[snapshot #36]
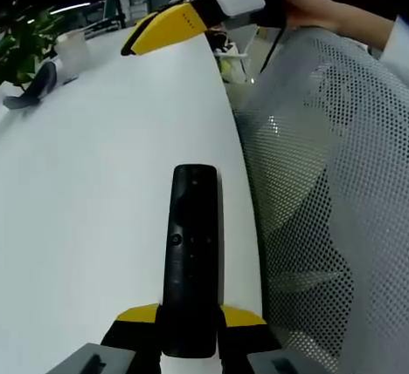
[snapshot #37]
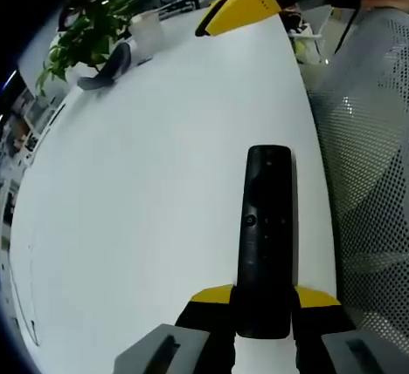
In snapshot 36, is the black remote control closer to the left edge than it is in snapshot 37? yes
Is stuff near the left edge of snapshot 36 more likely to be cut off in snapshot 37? no
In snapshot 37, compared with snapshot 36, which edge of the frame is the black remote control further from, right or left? left
